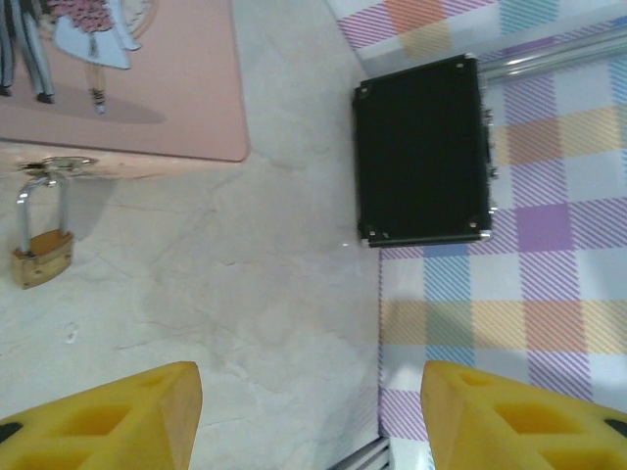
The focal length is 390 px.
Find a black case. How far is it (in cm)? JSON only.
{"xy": [421, 124], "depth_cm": 62.2}
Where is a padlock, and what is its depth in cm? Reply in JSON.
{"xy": [42, 257], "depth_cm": 20.0}
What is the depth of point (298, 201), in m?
0.50
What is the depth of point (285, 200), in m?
0.47
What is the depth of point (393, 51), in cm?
76.8
